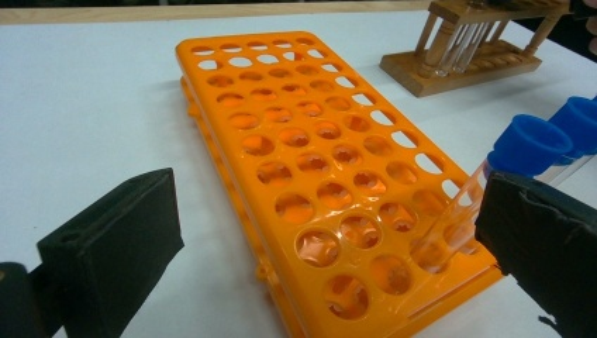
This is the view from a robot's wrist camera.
Of point (240,109) and point (417,65), which is a longer way from the camera?
Answer:
point (417,65)
What's the as-the-crow-flies distance from point (575,97) to point (331,51), in inches?
Answer:
7.5 inches
How far off is point (475,26) from whoever took this picture, in inches?
Answer:
12.3 inches
Going by depth from the camera, is point (575,97) the nearer one relative to point (331,51)? Reply YES or NO.
Answer:
YES
